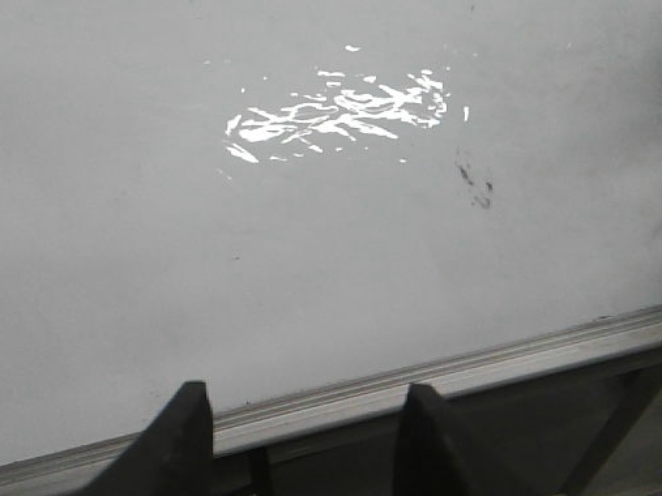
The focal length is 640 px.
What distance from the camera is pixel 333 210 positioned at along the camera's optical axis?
28.0cm

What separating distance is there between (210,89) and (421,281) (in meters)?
0.126

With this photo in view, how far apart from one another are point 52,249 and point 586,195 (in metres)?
0.238

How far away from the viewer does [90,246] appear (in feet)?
0.847

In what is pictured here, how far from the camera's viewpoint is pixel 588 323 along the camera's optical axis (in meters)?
0.321

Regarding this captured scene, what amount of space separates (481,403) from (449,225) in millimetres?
92

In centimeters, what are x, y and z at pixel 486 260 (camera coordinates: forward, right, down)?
(30.2, 7.2, 0.6)

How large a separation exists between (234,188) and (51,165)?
0.235ft

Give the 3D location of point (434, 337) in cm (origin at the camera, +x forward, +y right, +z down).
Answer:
(30.4, 4.8, 4.2)

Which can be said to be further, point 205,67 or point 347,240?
point 347,240

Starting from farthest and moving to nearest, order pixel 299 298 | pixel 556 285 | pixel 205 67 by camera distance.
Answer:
pixel 556 285
pixel 299 298
pixel 205 67

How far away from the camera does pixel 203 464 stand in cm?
9.9

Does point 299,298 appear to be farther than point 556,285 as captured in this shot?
No

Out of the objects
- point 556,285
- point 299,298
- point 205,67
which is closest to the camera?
point 205,67

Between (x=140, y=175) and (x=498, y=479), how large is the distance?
8.21 inches

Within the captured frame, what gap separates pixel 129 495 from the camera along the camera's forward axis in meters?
0.075

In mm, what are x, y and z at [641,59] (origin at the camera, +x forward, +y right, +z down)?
(300, 141, -86)

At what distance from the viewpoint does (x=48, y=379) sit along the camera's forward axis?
26.4 cm

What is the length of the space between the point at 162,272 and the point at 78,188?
0.047 meters

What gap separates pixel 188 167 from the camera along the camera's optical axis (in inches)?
10.30

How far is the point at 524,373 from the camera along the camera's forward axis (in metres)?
0.312

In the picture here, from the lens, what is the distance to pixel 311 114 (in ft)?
0.886
